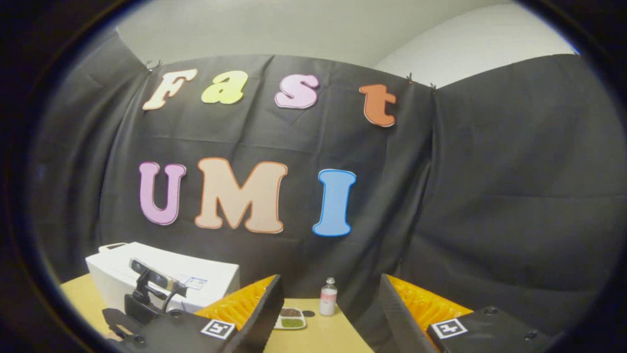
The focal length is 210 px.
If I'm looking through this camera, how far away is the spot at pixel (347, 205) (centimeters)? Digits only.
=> 83.1
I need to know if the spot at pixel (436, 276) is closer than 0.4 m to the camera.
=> No
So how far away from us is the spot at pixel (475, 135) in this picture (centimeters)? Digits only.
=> 62.2
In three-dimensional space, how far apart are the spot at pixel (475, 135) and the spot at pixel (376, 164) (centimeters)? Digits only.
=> 48.1
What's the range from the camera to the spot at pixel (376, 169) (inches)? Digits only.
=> 34.4
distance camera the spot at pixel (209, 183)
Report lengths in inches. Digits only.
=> 30.3
